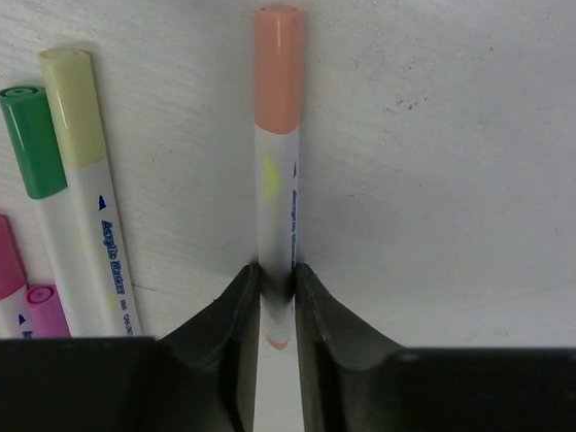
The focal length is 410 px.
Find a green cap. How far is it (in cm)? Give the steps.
Pixel: (32, 141)
Opposite edges: (19, 85), (50, 195)
Apparent size = √((50 − 19)² + (195 − 85)²) = 114 px
Real size ≈ 3.2 cm
Distance = focal length × real size ÷ apparent size = 410 × 3.2 ÷ 114 = 11.5 cm
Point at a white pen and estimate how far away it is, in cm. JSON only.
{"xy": [277, 185], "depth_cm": 11.9}
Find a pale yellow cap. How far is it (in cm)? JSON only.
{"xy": [76, 102], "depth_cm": 10.9}
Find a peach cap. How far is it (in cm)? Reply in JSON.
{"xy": [278, 69], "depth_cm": 10.3}
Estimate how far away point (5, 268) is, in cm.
13.9
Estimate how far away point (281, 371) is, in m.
0.19
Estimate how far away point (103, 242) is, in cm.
13.2
